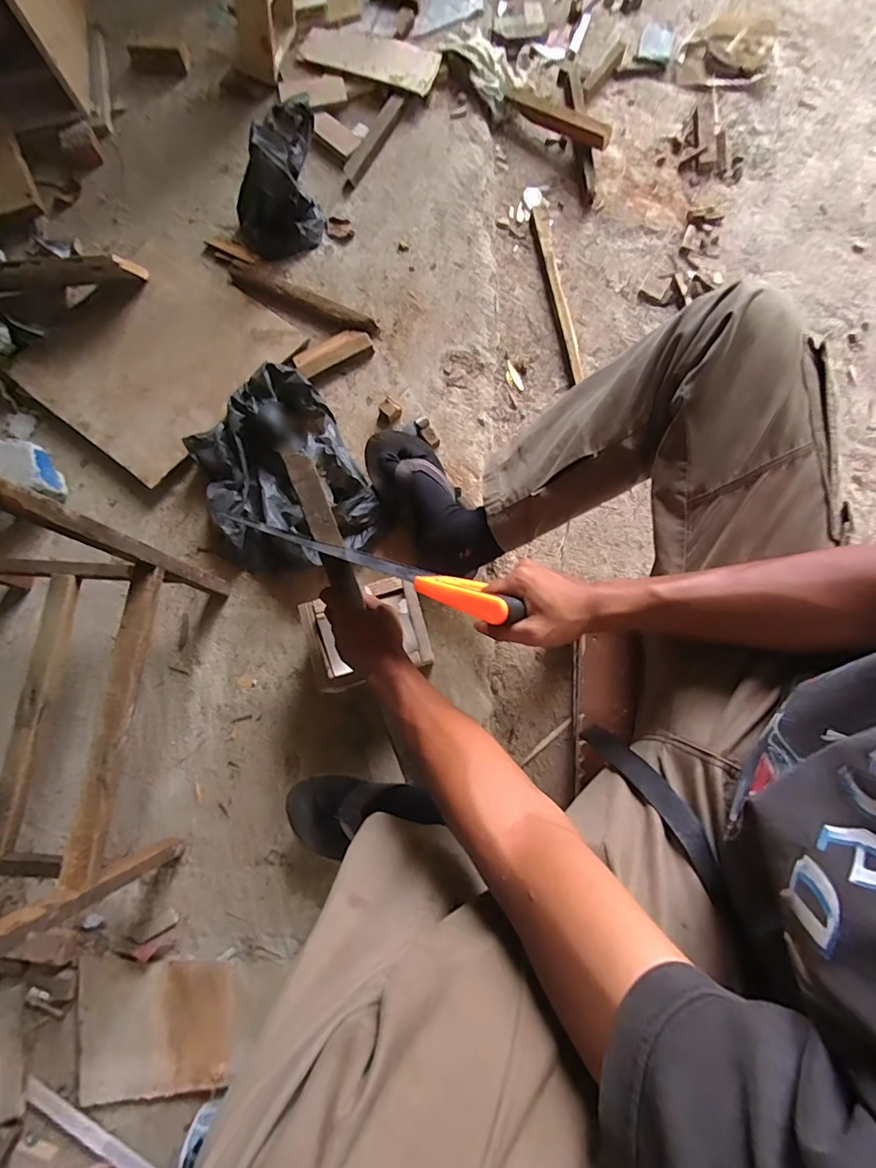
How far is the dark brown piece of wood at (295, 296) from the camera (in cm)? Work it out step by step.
Opposite edges: (229, 267), (378, 335)
True size ≈ 29.6 cm
Apparent size = √((378 - 229)² + (335 - 267)²) = 164 px
Focal length ≈ 470 px
Depth = focal length × true size / apparent size = 470 × 29.6 / 164 = 84.8 cm
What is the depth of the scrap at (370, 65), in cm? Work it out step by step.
Opposite edges: (306, 37), (437, 77)
True size ≈ 27.3 cm
Apparent size = √((437 - 306)² + (77 - 37)²) = 137 px
Depth = focal length × true size / apparent size = 470 × 27.3 / 137 = 93.7 cm
